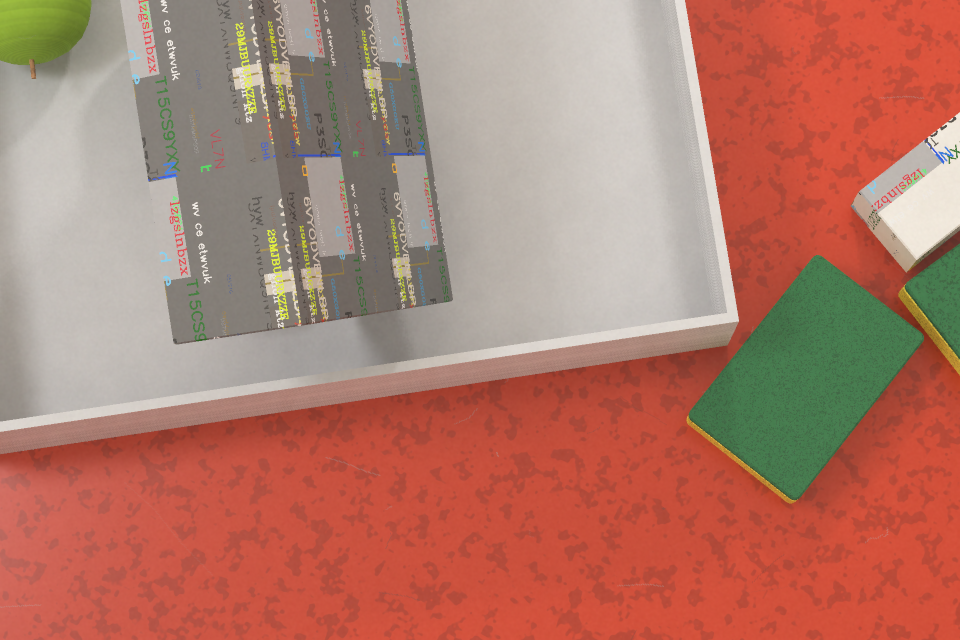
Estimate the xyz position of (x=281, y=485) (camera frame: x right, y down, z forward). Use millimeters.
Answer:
(-103, 86, 1164)

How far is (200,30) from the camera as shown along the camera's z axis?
99.4 centimetres

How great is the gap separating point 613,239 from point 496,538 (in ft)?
0.553

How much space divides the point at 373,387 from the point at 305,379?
0.158 ft

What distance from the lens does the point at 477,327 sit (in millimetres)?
1171

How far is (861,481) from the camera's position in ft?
3.786

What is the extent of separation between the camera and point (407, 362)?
1.097 meters

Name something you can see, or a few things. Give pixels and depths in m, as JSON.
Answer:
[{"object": "sponge", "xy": [804, 379], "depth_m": 1.139}]

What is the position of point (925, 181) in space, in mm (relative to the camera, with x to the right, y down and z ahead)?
(228, -71, 1144)

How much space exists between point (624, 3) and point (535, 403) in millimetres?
221

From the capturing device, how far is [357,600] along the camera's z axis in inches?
45.37

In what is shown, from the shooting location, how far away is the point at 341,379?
1096 millimetres

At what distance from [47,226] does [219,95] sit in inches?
9.14

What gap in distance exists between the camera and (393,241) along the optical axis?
1.079 metres

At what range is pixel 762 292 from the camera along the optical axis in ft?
3.847
